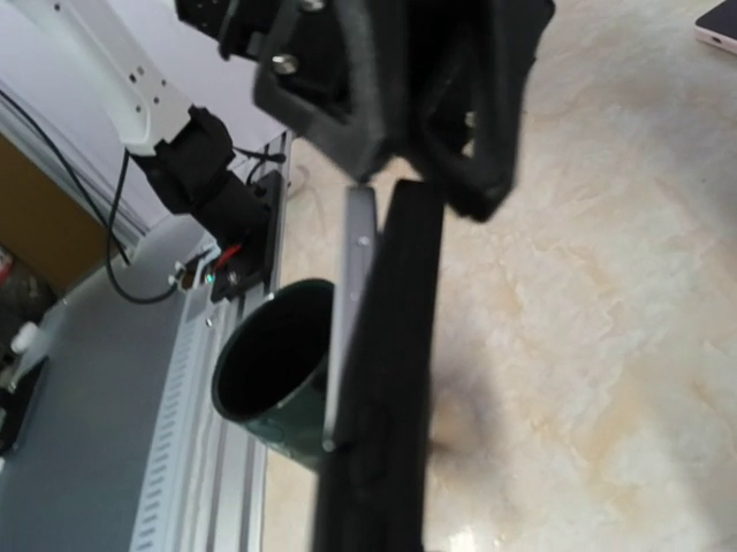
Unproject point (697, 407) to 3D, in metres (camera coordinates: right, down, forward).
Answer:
(0.144, 0.057, 0.230)

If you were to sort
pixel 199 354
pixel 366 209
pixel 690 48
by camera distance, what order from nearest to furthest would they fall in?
pixel 366 209 → pixel 690 48 → pixel 199 354

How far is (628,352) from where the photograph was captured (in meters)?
0.269

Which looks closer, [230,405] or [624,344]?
[624,344]

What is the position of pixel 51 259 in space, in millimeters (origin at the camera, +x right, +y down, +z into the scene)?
(-809, -44, 1418)

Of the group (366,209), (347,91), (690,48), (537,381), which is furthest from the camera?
(690,48)

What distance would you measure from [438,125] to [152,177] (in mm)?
410

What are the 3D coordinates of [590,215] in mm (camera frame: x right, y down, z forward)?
(139, -37, 344)

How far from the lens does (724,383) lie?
22.9cm

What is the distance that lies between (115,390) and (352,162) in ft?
1.732

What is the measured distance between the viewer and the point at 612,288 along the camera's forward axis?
30.0cm

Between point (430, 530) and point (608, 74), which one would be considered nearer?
point (430, 530)

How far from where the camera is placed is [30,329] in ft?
2.920

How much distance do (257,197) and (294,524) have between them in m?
0.412

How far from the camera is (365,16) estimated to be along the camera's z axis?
0.129 metres

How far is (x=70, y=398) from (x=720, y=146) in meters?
0.672

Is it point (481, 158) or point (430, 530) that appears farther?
point (430, 530)

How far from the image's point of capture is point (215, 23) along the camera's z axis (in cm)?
28.8

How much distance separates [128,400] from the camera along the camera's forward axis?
538 millimetres

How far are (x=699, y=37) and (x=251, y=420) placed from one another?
40.6cm

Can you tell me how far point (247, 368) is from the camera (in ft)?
1.084

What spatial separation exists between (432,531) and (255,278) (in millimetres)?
321

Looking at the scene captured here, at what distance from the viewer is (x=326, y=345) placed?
0.346m
